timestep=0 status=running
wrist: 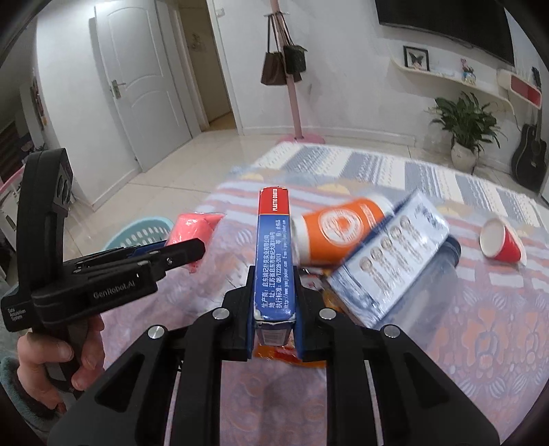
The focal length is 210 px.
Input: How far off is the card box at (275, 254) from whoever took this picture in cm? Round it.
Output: 10 cm.
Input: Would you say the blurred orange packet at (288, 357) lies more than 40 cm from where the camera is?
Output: Nope.
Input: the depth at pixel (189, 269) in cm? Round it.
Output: 18 cm.
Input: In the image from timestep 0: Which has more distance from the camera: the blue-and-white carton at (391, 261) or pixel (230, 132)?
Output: Pixel (230, 132).
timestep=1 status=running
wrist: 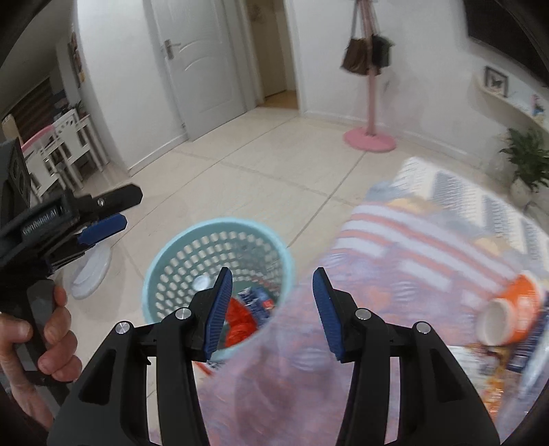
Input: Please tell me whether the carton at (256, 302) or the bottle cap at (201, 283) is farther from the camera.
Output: The carton.
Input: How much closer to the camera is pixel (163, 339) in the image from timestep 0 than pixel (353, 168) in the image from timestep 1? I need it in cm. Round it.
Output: 101 cm.
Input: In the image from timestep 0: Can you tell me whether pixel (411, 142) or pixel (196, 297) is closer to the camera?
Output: Pixel (196, 297).
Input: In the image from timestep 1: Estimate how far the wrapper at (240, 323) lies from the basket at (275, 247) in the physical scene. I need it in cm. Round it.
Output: 22 cm.
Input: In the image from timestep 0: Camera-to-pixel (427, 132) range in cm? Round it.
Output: 115 cm.
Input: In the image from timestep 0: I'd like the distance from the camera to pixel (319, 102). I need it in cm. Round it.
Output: 142 cm.
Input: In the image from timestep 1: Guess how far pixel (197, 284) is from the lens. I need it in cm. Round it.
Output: 41 cm.
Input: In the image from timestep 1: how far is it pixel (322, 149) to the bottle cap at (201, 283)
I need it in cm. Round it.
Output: 113 cm.
